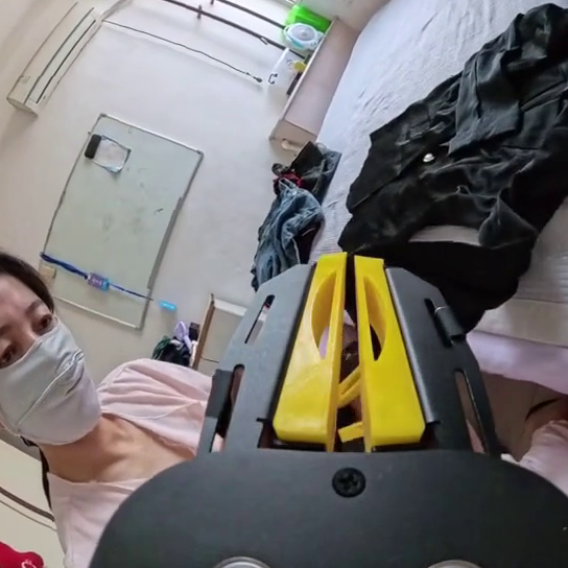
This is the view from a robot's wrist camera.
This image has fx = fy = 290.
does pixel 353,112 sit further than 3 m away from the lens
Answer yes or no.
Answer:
no
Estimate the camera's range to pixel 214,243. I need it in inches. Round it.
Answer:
96 in
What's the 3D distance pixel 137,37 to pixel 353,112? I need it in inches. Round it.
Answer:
98 in
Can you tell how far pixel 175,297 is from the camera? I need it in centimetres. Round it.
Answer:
238 cm
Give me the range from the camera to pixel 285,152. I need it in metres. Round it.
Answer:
2.50 m
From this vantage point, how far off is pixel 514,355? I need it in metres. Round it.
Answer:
0.31 m
